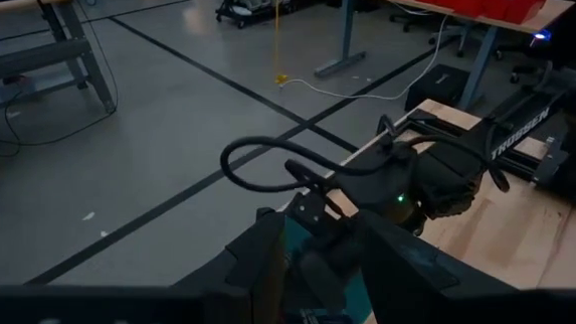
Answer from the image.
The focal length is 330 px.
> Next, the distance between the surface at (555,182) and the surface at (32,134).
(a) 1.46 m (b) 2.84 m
(b)
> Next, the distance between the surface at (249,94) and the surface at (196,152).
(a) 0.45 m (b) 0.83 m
(b)
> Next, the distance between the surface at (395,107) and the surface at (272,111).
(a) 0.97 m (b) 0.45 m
(a)
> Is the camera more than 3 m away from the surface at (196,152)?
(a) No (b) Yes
(a)
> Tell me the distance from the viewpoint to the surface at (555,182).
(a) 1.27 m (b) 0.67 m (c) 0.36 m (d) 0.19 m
(b)
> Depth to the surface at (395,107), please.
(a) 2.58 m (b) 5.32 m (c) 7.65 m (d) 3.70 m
(a)
